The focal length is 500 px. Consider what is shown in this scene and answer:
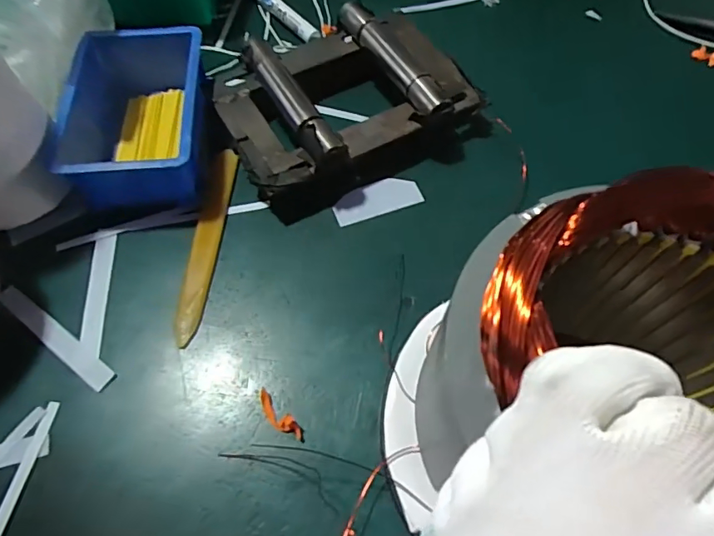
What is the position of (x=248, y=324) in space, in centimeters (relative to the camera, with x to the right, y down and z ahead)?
(-7.7, 4.0, 35.0)

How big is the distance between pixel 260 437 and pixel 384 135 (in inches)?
9.42

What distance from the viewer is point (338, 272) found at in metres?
0.369

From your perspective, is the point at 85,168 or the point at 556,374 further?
the point at 85,168

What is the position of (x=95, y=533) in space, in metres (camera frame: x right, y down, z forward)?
(-0.156, 0.158, 0.296)

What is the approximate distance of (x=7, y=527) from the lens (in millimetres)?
288

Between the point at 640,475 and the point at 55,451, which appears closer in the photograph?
the point at 640,475

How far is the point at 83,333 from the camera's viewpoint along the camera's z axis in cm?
34.3

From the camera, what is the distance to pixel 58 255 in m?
0.375

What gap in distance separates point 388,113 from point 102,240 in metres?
0.243

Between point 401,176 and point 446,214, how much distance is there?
0.051 metres

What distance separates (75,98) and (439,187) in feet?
0.954

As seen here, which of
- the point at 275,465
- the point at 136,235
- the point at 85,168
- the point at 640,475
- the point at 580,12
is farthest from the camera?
the point at 580,12

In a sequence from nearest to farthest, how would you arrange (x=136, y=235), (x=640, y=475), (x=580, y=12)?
(x=640, y=475) < (x=136, y=235) < (x=580, y=12)

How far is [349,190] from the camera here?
400 mm

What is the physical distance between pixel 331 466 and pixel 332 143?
219 mm

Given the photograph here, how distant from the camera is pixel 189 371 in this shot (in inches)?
12.95

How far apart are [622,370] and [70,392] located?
32.8 cm

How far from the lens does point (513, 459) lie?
0.127 metres

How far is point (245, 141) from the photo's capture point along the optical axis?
38.5 cm

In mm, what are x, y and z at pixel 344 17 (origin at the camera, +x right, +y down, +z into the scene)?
(-11, -219, 434)

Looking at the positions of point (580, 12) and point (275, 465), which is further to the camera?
point (580, 12)

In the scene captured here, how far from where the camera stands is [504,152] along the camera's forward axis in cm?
42.3
